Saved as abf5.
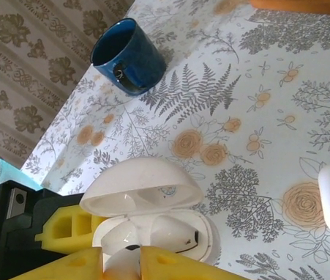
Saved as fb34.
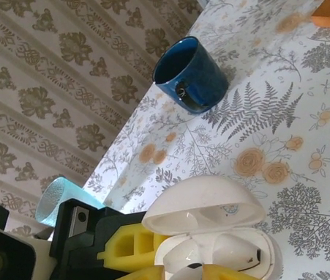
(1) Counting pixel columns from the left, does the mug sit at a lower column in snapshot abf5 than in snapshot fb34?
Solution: Yes.
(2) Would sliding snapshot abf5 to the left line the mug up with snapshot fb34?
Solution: No.
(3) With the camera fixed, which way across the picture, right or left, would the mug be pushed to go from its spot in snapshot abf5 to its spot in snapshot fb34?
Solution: Right.
